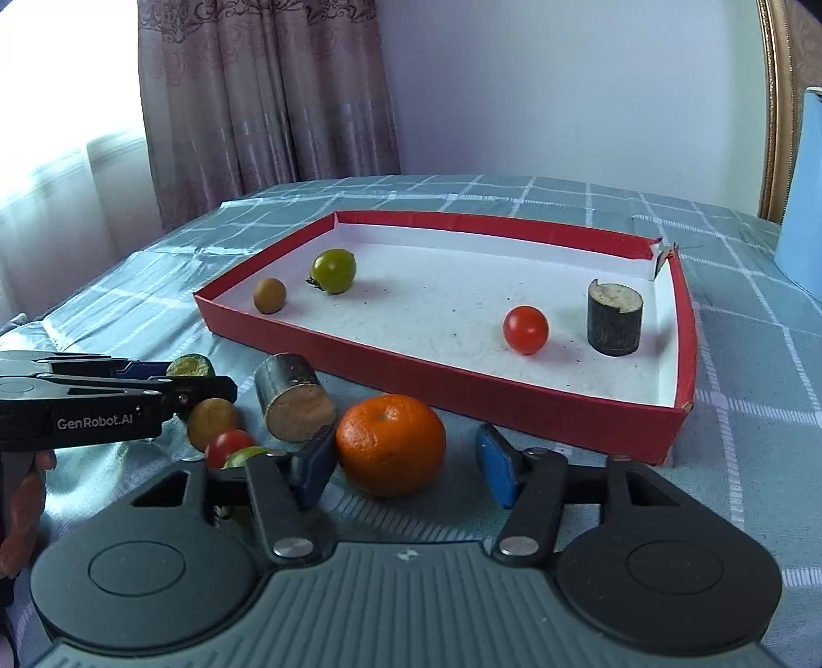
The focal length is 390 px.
Question: If a flash went off at the camera, which object would its light reach last, the orange at (x=389, y=437) or the red cherry tomato at (x=526, y=326)?
(A) the orange
(B) the red cherry tomato
Answer: (B) the red cherry tomato

Question: Should I advise someone starting from the red cherry tomato at (x=526, y=326) to search to the right in the image for the green tomato at (x=335, y=267)?
(A) yes
(B) no
Answer: (B) no

